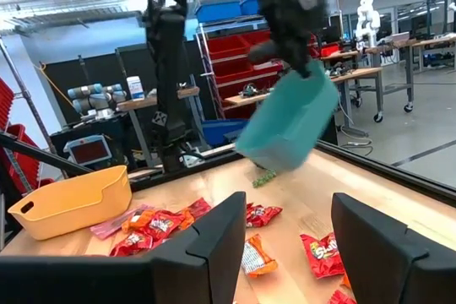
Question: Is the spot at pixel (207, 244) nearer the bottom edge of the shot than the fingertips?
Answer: yes

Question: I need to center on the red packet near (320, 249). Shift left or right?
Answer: right

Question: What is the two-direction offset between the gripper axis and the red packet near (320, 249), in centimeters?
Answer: right by 5.8, down by 17.3

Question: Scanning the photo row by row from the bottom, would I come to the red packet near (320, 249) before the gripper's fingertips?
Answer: yes

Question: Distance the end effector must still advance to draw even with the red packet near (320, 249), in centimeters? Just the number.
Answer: 17.7

